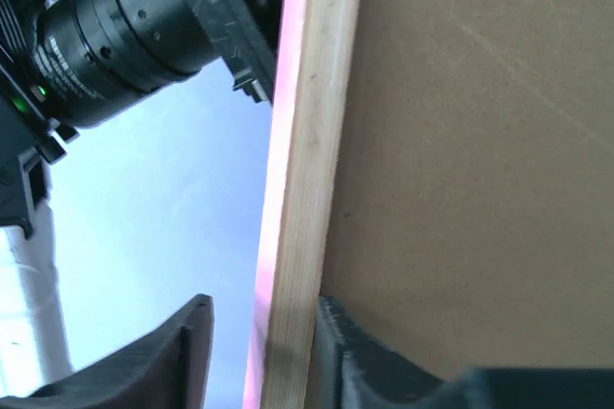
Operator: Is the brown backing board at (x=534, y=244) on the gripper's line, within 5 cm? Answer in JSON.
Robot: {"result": false}
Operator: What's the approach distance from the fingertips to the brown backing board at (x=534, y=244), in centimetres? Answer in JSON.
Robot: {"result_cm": 2.0}
